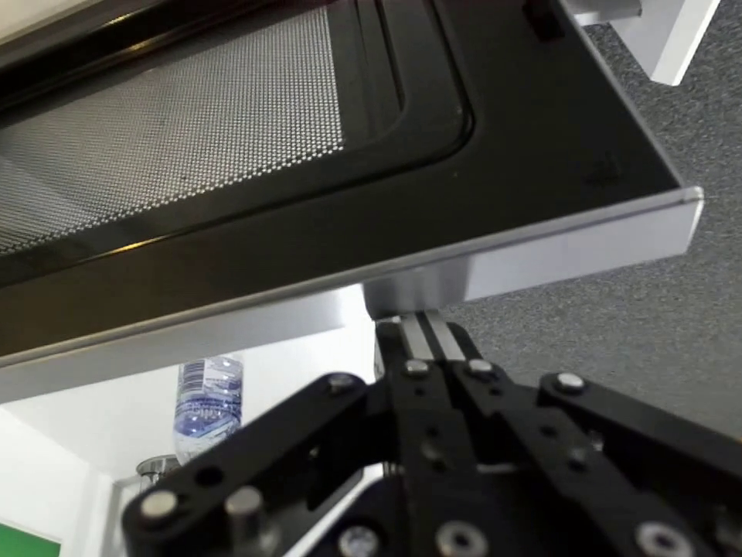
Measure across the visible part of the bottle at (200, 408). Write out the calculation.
True span ≈ 7.4 cm
Opposite edges: (175, 408), (241, 410)
Apparent span = √((241 − 175)² + (410 − 408)²) = 66 px
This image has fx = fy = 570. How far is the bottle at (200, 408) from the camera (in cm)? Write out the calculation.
Distance from the camera = focal length × true span ÷ apparent span = 570 × 7.4 ÷ 66 = 63.9 cm
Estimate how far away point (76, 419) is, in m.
1.058
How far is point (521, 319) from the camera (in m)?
2.255
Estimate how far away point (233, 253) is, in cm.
16.9
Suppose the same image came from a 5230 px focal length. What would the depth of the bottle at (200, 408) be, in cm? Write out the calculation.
Distance from the camera = focal length × true span ÷ apparent span = 5230 × 7.4 ÷ 66 = 586.4 cm
